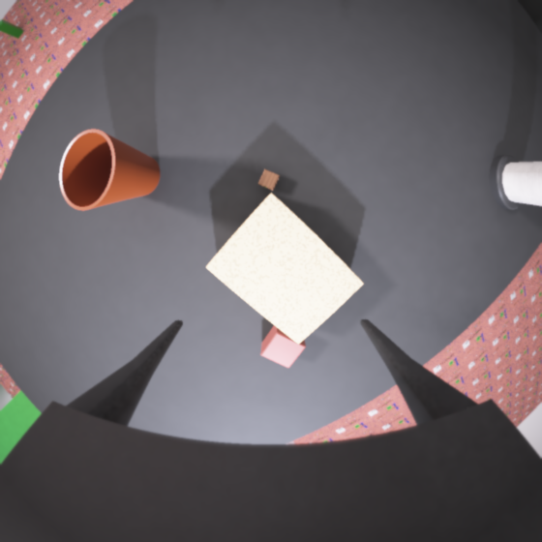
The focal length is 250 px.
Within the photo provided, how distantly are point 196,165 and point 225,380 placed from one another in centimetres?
31.3

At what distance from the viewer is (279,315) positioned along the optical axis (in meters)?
0.262

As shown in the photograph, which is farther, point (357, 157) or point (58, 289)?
point (58, 289)

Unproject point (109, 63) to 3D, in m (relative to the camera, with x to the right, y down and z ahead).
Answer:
(-0.243, -0.313, 0.216)

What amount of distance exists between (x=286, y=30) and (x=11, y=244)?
620mm

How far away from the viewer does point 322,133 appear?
25.4cm

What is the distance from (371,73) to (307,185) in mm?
185

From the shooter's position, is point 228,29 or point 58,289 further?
point 58,289

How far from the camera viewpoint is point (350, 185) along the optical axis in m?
0.271

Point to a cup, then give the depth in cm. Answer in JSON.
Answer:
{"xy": [96, 167], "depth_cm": 20.8}

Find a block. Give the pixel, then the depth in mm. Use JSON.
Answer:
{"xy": [268, 179], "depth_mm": 255}

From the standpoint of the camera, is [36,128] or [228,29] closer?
[228,29]

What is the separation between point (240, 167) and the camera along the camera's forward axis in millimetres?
269

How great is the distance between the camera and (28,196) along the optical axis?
27.3 cm

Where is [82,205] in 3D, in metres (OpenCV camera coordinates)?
(-0.177, -0.061, 0.177)

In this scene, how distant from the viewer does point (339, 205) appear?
27.9cm

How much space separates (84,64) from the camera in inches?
8.30

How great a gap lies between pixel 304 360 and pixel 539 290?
2.410 meters

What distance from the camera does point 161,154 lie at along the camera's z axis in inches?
10.36

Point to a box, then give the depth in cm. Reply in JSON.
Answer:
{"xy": [285, 270], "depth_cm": 24.7}
